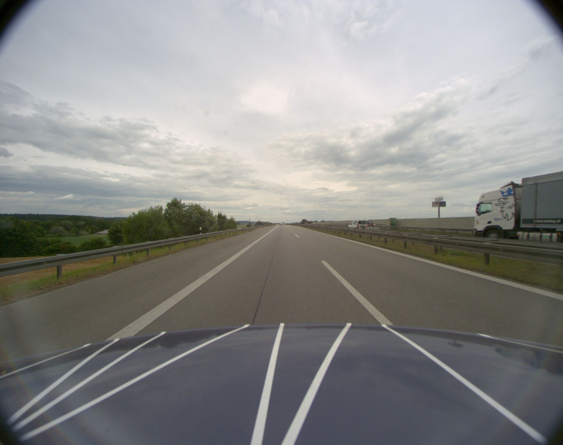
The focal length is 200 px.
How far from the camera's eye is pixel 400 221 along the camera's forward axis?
131 feet

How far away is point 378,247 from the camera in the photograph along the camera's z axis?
11.5 metres

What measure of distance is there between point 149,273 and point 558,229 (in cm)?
1871

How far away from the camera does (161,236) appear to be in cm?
1985

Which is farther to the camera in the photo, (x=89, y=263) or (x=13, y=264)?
(x=13, y=264)

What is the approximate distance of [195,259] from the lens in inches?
366

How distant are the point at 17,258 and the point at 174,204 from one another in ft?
227

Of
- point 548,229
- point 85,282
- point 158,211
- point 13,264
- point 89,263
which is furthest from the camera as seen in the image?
point 13,264

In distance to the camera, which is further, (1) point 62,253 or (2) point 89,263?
(1) point 62,253

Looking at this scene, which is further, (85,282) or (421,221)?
(421,221)

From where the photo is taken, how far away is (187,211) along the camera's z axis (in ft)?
79.1

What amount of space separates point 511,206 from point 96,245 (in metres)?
92.3

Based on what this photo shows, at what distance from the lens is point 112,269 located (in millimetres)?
7102

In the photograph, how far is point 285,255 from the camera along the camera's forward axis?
986 centimetres

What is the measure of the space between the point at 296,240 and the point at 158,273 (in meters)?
11.4

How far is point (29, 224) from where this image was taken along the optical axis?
6242cm

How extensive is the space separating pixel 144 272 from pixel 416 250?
39.5 feet

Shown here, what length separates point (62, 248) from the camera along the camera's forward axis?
64.2m

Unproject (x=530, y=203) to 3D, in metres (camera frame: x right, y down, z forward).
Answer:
(13.86, -1.19, 11.07)

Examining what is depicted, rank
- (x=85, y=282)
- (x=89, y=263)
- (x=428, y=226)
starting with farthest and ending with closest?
(x=428, y=226) > (x=89, y=263) > (x=85, y=282)

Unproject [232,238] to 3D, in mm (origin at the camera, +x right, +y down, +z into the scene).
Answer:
(-5290, 1486, 20936)

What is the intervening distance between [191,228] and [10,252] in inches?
3181

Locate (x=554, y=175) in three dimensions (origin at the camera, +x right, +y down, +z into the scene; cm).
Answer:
(1333, -240, 968)
